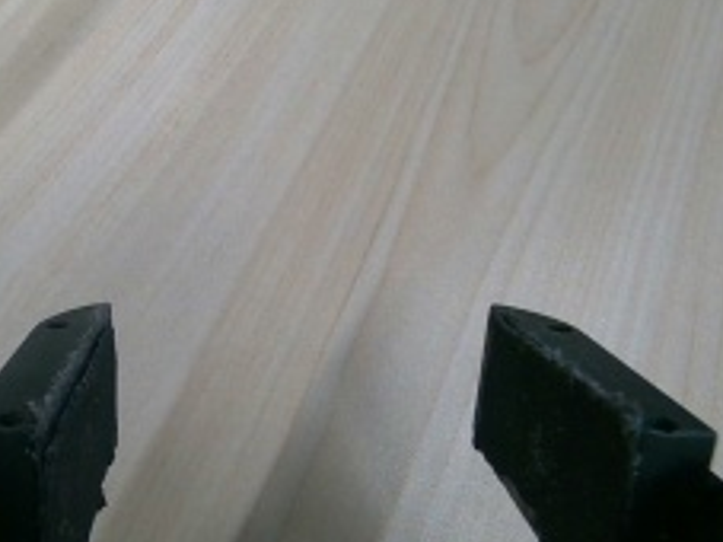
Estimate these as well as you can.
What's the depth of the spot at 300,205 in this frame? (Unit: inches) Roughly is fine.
6
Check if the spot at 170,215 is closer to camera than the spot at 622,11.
yes
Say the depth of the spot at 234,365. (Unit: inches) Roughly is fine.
5
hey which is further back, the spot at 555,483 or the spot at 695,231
spot at 695,231
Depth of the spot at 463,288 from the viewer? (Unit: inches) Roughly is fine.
6
